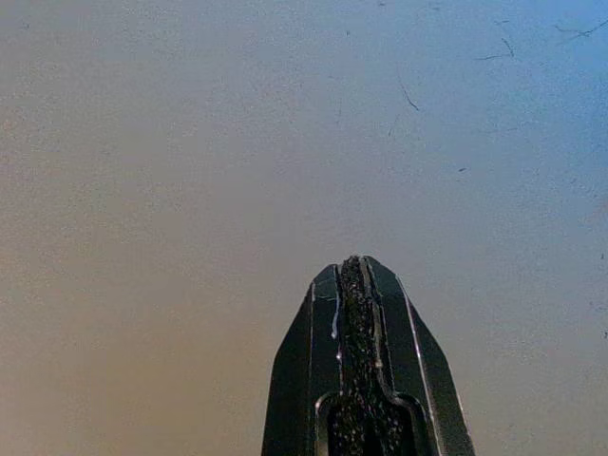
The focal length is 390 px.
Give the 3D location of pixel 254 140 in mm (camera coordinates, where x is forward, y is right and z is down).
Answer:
(200, -27, -46)

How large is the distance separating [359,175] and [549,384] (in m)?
0.20

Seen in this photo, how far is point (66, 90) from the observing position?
197 mm

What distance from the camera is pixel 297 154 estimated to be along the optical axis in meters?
0.20

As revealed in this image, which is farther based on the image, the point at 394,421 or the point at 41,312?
the point at 41,312

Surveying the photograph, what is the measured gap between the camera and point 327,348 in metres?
0.07

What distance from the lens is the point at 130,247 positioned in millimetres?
241

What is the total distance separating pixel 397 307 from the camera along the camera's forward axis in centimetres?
8.2

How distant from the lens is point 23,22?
0.18 meters

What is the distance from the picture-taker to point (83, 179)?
0.725 feet

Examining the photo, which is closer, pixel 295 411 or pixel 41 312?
pixel 295 411

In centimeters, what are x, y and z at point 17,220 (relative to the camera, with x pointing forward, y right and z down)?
(23.9, -17.7, -0.6)

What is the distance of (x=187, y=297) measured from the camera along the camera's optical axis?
0.838ft

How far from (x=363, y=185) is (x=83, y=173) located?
0.514 feet

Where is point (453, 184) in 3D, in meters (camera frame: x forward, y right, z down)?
(0.200, 0.076, -0.024)

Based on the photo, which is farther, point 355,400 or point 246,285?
point 246,285

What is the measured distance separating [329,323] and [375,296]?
0.01 metres

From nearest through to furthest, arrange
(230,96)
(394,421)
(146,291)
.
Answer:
(394,421), (230,96), (146,291)

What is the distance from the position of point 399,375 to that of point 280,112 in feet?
0.50

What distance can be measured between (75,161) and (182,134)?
0.218ft

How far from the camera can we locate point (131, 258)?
245 millimetres

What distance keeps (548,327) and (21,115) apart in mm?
325

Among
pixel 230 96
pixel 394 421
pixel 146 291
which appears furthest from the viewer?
pixel 146 291
